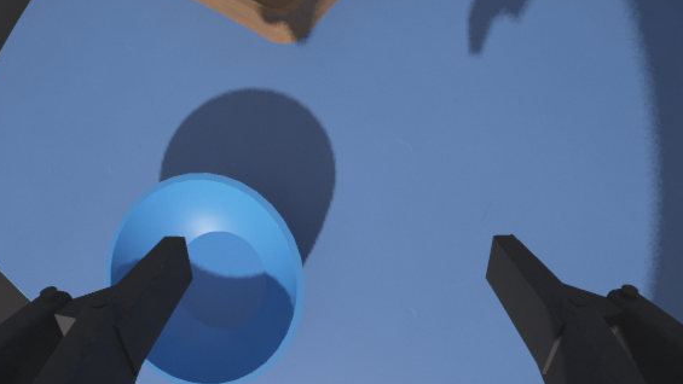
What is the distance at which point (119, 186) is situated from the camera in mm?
188

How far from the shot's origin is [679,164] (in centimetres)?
17.6

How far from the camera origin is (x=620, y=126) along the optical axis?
182mm

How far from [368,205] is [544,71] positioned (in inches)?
5.08

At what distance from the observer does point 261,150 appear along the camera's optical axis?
0.187 metres

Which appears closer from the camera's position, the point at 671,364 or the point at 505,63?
the point at 671,364

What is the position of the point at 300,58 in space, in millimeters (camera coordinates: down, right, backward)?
(-72, -22, -195)

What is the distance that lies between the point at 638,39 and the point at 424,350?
24.8 centimetres

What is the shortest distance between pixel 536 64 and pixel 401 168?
10.3 centimetres

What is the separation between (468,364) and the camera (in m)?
0.165

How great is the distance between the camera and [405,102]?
188 mm

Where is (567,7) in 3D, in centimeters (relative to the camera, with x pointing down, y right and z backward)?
(-12.0, 14.8, -19.6)

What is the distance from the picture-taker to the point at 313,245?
7.01 inches

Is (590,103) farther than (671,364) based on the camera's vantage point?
Yes

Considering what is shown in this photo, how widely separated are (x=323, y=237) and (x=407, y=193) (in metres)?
0.046

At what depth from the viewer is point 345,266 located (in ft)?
0.576
